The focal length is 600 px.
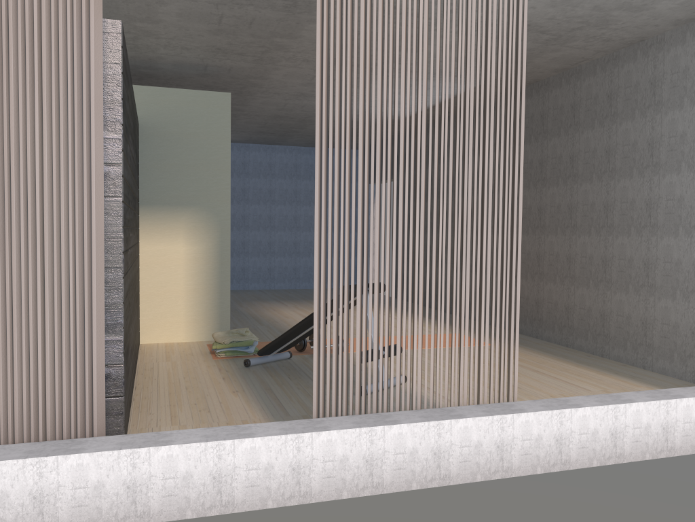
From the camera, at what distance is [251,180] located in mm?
11411

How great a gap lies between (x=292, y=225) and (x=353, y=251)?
896cm

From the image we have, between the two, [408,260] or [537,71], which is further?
[408,260]

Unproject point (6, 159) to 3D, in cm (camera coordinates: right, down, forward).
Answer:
(-135, -40, 237)

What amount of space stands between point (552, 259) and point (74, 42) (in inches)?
200

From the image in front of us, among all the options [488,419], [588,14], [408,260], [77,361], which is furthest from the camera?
[408,260]

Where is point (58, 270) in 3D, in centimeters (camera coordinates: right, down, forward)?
(-118, 4, 246)

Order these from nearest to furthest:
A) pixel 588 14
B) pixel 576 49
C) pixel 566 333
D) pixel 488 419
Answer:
1. pixel 488 419
2. pixel 588 14
3. pixel 576 49
4. pixel 566 333

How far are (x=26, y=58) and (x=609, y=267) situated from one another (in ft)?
15.9

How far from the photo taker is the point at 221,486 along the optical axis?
8.17 feet

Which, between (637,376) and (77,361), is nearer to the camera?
(77,361)

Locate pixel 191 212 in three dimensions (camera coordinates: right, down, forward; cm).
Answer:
(-156, -49, 602)

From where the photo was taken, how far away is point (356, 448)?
2.66m

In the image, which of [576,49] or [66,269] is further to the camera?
[576,49]

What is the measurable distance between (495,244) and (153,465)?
189 cm

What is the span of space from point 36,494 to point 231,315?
577 cm

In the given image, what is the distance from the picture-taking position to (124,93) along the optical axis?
3.14m

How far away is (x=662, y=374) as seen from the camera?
16.0 ft

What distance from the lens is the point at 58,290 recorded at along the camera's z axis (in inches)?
97.0

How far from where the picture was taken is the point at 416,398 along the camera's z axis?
161 inches

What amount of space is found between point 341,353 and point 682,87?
12.1 feet

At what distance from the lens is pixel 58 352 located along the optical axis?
2.47 meters

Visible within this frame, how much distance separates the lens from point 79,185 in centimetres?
247
